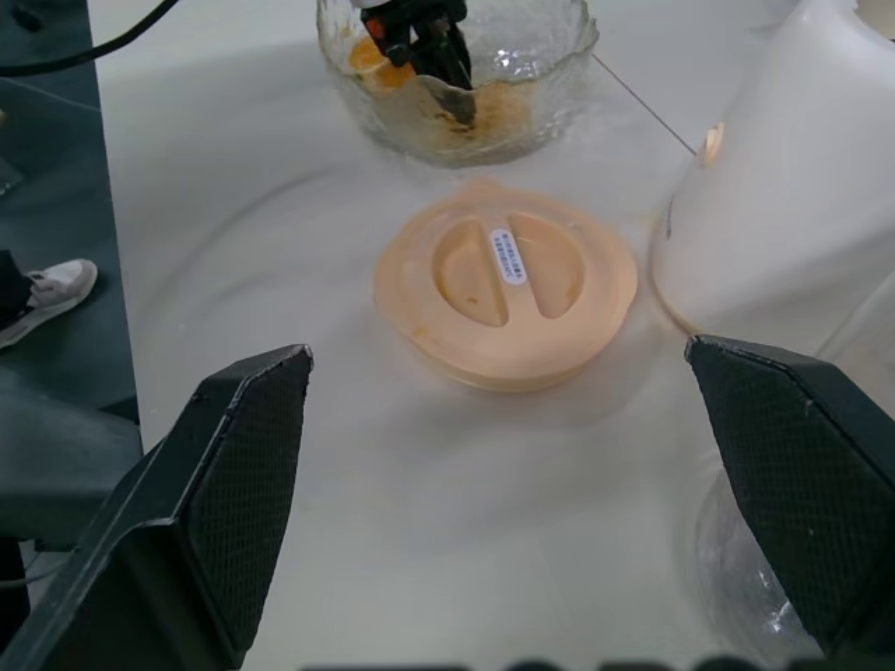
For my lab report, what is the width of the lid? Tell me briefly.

Somewhere near 12.5 cm.

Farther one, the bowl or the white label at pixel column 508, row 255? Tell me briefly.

The bowl.

